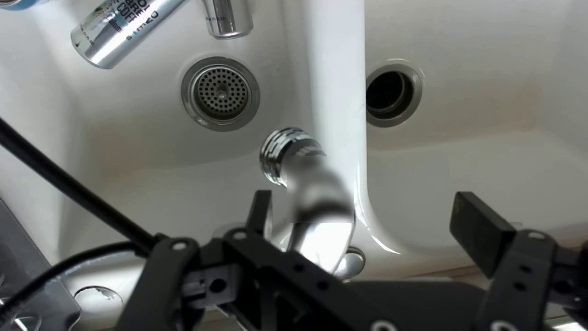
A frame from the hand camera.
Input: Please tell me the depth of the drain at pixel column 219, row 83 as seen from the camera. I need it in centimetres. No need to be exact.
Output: 50 centimeters
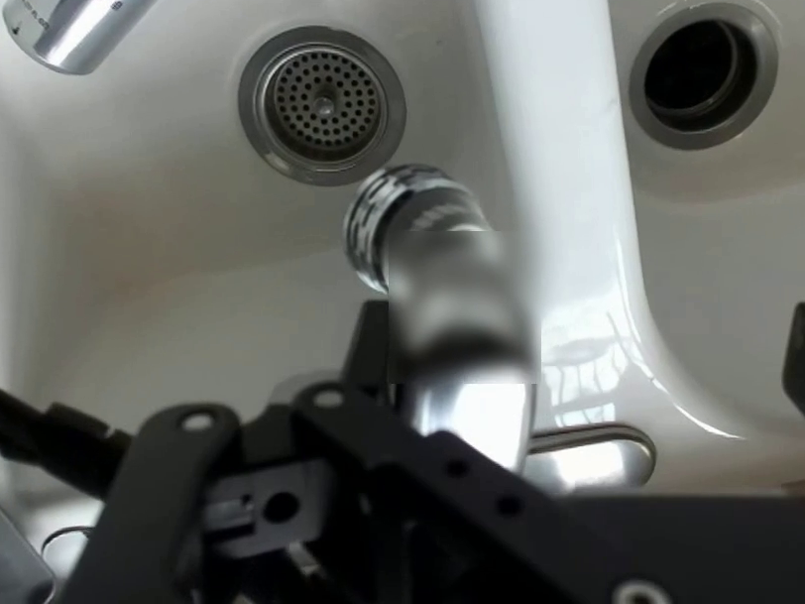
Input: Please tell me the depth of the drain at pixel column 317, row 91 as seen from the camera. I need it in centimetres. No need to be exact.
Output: 51 centimeters
